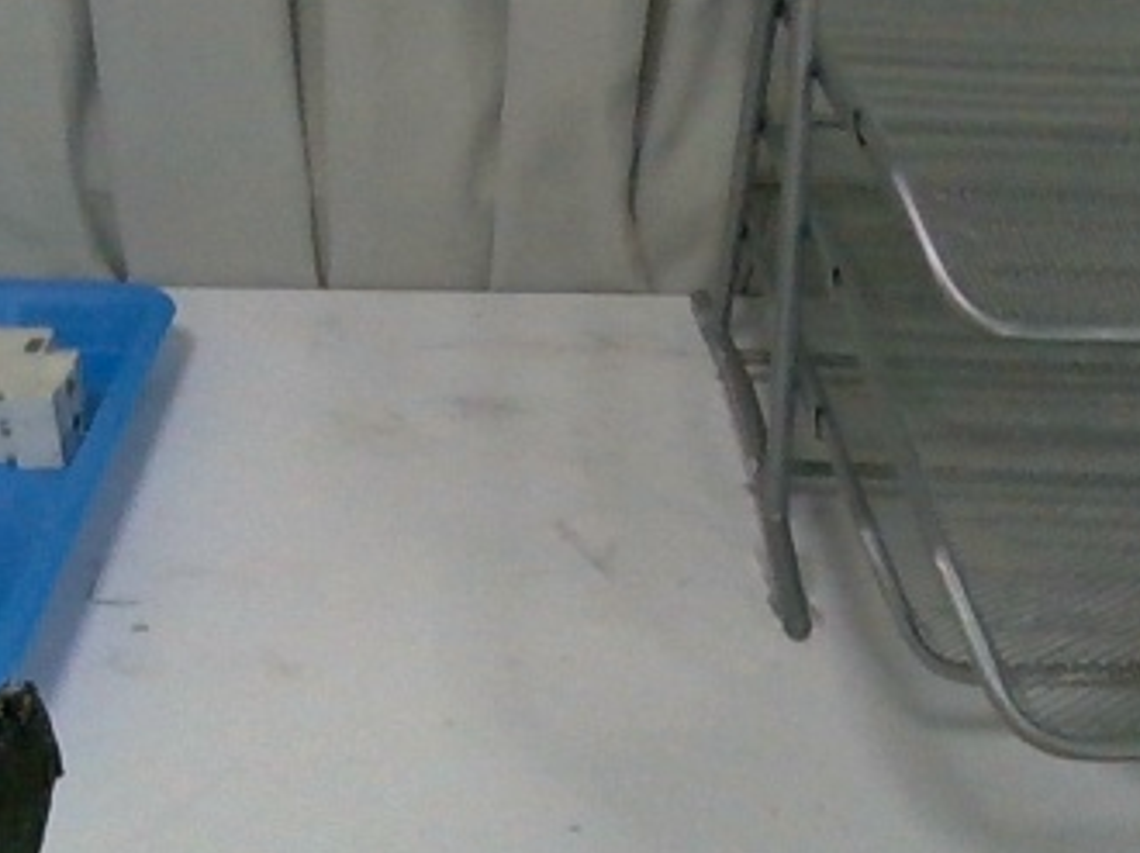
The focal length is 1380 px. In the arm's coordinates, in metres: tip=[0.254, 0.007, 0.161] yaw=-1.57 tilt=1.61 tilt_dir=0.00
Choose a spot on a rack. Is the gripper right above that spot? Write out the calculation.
Rack: at (785, 257)
Spot straight below the gripper: below the picture
Gap right in the picture ≈ 0.116 m
Gap up in the picture ≈ 0.403 m
Picture right, in the arm's axes = (cos(yaw), sin(yaw)) = (cos(-1.57), sin(-1.57)) = (0.001, -1.000)
Picture up, in the arm's axes = (-sin(yaw), cos(yaw)) = (1.000, 0.001)
Move = gap right · picture right + gap up · picture up = 0.116 · (0.001, -1.000) + 0.403 · (1.000, 0.001) = (0.403, -0.116) m
Goal = tip + move = (0.254, 0.007) + (0.403, -0.116) = (0.657, -0.109) m
Length of the move = √(0.403² + (-0.116)²) = 0.419 m
Lined up (within 0.02 m)? 0.419 ≥ 0.02, so no
